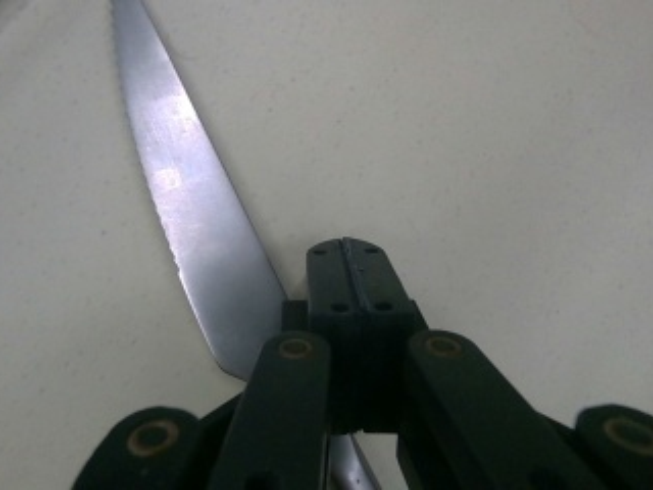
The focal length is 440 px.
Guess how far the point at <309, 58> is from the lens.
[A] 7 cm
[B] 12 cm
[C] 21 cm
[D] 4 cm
B
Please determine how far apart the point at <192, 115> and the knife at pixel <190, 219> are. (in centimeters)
3 cm
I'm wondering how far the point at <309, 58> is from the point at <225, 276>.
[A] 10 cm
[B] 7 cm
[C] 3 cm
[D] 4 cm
B
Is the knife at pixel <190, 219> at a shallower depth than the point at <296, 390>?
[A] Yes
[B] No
B
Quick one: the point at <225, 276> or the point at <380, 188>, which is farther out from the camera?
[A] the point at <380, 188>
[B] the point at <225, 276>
A
